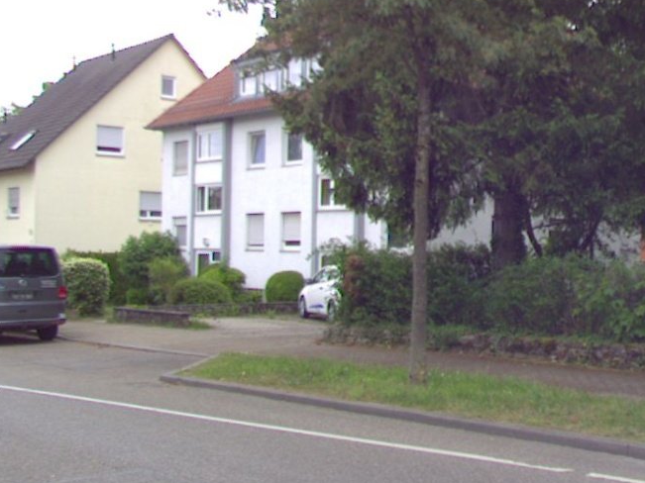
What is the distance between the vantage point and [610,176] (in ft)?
53.1

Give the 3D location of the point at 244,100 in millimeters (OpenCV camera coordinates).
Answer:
(-2597, -4810, 35826)

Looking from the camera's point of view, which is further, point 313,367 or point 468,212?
point 468,212

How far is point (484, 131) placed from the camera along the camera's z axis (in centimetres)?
1610

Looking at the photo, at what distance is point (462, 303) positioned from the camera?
625 inches

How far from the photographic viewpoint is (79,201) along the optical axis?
4554cm

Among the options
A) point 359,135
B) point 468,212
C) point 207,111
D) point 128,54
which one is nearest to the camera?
point 468,212

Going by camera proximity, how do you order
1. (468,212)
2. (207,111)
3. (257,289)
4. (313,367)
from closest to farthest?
(313,367) < (468,212) < (257,289) < (207,111)

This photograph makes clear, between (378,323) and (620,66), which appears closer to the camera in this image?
(620,66)

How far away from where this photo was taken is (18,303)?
21.1 meters

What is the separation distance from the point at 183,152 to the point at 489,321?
990 inches

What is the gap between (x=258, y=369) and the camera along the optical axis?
46.9 ft

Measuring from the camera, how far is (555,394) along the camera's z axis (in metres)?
10.2

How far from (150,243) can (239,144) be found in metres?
5.50

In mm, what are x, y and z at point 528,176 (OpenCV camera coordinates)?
(3279, -1002, 15479)

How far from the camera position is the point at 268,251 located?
34038 millimetres

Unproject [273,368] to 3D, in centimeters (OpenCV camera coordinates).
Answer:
(-62, 170, 1400)

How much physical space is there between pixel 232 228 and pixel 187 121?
186 inches

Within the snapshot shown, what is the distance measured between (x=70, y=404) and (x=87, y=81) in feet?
137

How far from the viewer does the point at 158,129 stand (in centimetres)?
3959

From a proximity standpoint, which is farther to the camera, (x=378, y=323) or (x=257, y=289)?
(x=257, y=289)

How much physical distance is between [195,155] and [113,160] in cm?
958

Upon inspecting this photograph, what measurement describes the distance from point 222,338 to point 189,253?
1775cm
